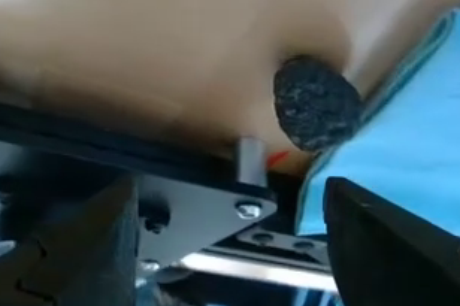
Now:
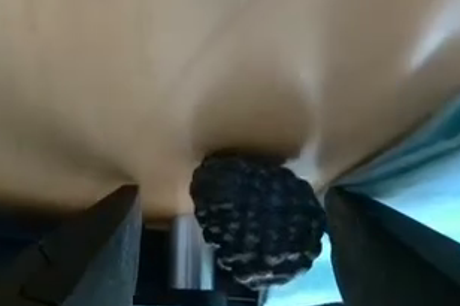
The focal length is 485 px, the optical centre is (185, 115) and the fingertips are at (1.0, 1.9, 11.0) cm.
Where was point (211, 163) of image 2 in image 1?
[289, 65]
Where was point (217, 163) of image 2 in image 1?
[292, 65]
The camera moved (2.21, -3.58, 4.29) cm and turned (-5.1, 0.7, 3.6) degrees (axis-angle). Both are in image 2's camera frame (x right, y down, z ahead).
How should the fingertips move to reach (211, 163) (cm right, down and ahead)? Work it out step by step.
Same point in image 1: (289, 65)
Lens distortion: small
Without the rotation = (289, 65) rotated by (5.1, -0.7, -3.6) degrees = (279, 15)
Shift in y = 15 - 163 = -148 px
Pixels from centre = 15 - 115 = -100 px
Depth = (focal length * move down - pixels from centre * move ahead) / shift = (485 * (-3.58) - (-100) * 4.29) / (-148) = (-1736.3 - (-429)) / (-148) = -1307.3 / (-148) = 8.8 cm
Right of the camera = (x - centre x) * depth / focal length = (211 - 185) * 8.8 / 485 = 0.5 cm
Down from the camera = (y - centre y) * depth / focal length = (163 - 115) * 8.8 / 485 = 0.9 cm
From the fingertips = (right, down, depth) - fingertips = (0.5, 0.9, 8.8) - (1.0, 1.9, 11.0) = (-0.5, -1.0, -2.2) cm
Would closing now pinch that exact spot? maybe
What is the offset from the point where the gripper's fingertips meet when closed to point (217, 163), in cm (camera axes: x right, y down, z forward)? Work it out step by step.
Same point in image 1: (292, 65)
Lens distortion: small
Without the rotation = (292, 65) rotated by (5.1, -0.7, -3.6) degrees = (282, 15)
Shift in y = 15 - 163 = -148 px
Pixels from centre = 15 - 115 = -100 px
Depth = (focal length * move down - pixels from centre * move ahead) / shift = (485 * (-3.58) - (-100) * 4.29) / (-148) = (-1736.3 - (-429)) / (-148) = -1307.3 / (-148) = 8.8 cm
Right of the camera = (x - centre x) * depth / focal length = (217 - 185) * 8.8 / 485 = 0.6 cm
Down from the camera = (y - centre y) * depth / focal length = (163 - 115) * 8.8 / 485 = 0.9 cm
From the fingertips = (right, down, depth) - fingertips = (0.6, 0.9, 8.8) - (1.0, 1.9, 11.0) = (-0.4, -1.0, -2.2) cm
Would closing now pinch that exact spot? maybe
